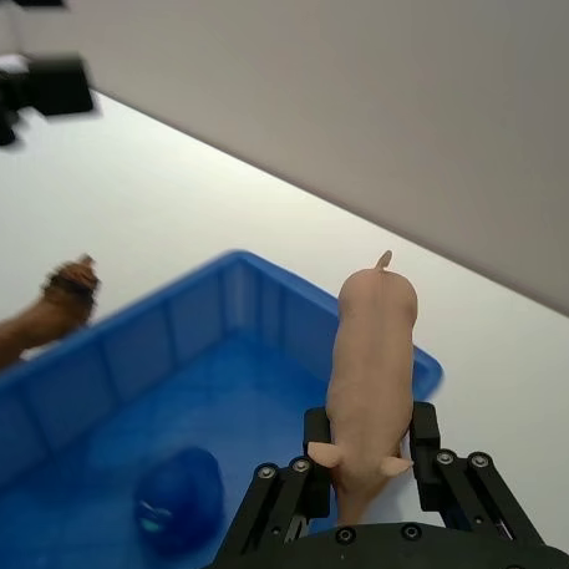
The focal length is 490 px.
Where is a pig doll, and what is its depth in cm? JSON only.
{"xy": [374, 361], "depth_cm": 16.4}
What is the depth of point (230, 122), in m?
0.60
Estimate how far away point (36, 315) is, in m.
0.31
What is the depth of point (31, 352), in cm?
30.7
